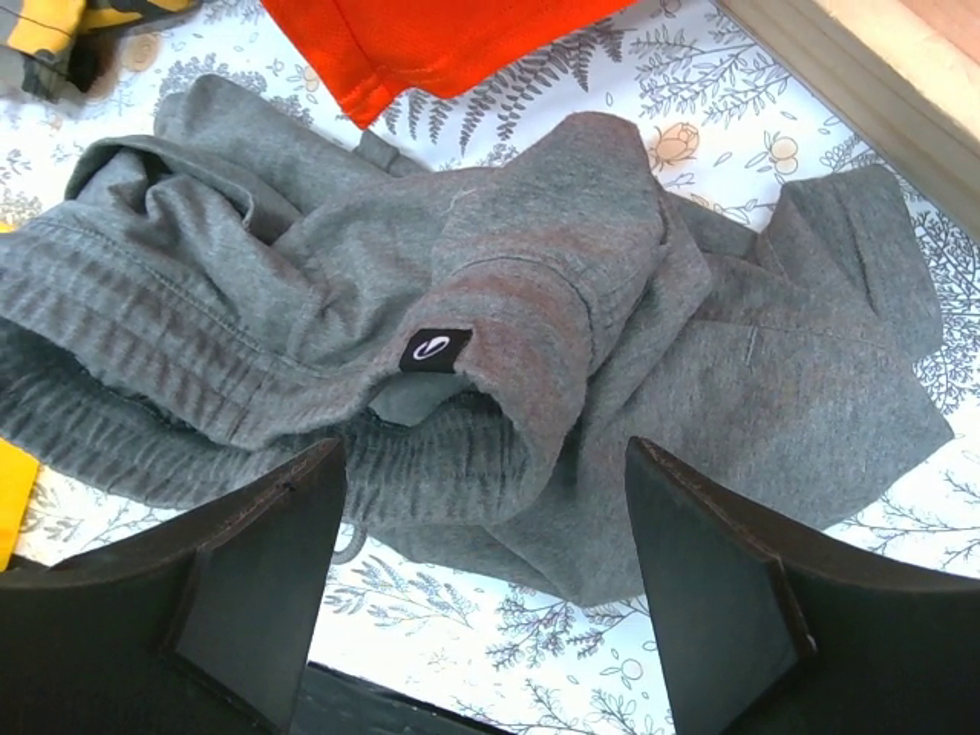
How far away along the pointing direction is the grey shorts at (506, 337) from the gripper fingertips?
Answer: 2.6 cm from the fingertips.
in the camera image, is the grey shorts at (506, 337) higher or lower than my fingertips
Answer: In the camera image, the grey shorts at (506, 337) appears higher than the fingertips.
